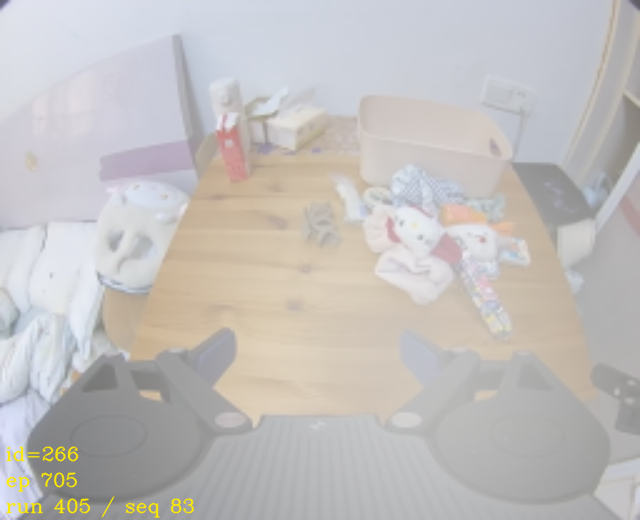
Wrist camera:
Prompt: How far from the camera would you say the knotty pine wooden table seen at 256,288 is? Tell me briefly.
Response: Close to 42.8 cm.

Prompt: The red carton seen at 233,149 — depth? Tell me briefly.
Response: 51.2 cm from the camera.

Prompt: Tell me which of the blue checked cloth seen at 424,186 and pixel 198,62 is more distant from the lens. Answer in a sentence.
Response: That would be pixel 198,62.

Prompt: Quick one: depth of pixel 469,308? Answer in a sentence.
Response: It's about 39.5 cm away.

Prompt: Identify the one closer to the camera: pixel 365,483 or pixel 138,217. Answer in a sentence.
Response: The nearer one is pixel 365,483.

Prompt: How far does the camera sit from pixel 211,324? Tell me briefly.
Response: 39.4 cm from the camera.

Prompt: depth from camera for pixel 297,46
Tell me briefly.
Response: Close to 57.8 cm.

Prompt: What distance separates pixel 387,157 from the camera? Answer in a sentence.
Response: The depth is 47.4 cm.

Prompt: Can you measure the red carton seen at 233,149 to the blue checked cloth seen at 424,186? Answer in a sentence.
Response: I get 34.4 cm.

